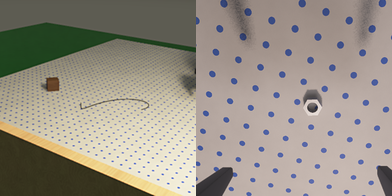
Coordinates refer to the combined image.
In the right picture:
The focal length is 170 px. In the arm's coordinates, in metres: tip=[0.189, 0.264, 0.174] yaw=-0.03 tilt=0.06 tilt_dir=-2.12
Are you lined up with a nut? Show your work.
Nut: pixel (312, 111)
Where the gripper would land: (312, 119)
Gap right in the image ≈ 0.001 m
Gap up in the image ≈ 0.013 m
Image right, in the arm's axes = (cos(yaw), sin(yaw)) = (cos(-0.03), sin(-0.03)) = (1.000, -0.030)
Image up, in the arm's axes = (-sin(yaw), cos(yaw)) = (0.030, 1.000)
Move = gap right × image right + gap up × image up = 0.001 × (1.000, -0.030) + 0.013 × (0.030, 1.000) = (0.001, 0.013) m
Goal = tip + move = (0.189, 0.264) + (0.001, 0.013) = (0.190, 0.277) m
Distance to move = √(0.001² + 0.013²) = 0.013 m
Lined up (within 0.02 m)? 0.013 < 0.02, so yes
